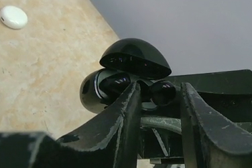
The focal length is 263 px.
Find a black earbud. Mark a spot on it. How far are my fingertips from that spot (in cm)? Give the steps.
Where the fingertips would meet: at (160, 89), depth ≈ 14.9 cm
Black earbud: at (162, 90), depth ≈ 15.8 cm
Forward = object depth − fingertip depth = 15.8 − 14.9 = 0.9 cm
Right of the fingertips ≈ 0.1 cm
Down from the fingertips ≈ 0.2 cm
Distance = √(forward² + right² + down²) = √(0.9² + 0.1² + 0.2²) = 0.9 cm
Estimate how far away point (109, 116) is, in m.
0.095
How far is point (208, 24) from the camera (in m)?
0.699
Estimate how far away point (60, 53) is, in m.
0.543
